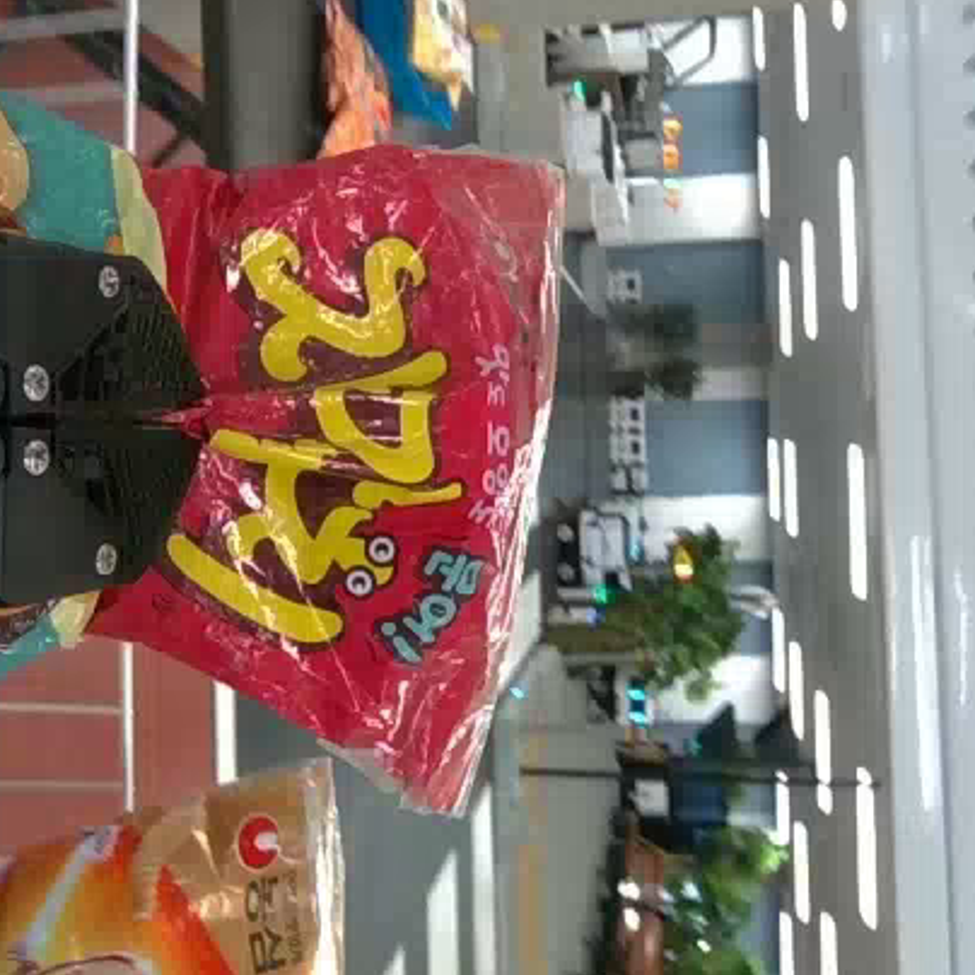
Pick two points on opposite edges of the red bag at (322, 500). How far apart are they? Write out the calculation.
Real size ≈ 12.9 cm
Endpoints: (296, 720), (364, 152)
Size in pixels = √((364 − 296)² + (720 − 152)²) = 572 px
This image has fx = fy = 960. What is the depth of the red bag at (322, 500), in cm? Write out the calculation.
Distance = focal length × real size / size in pixels = 960 × 12.9 / 572 = 21.7 cm
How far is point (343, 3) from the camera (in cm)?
135.6
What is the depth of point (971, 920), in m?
0.27
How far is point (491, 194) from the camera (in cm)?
21.3
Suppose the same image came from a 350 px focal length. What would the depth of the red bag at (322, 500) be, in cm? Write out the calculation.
Distance = focal length × real size / size in pixels = 350 × 12.9 / 572 = 7.9 cm
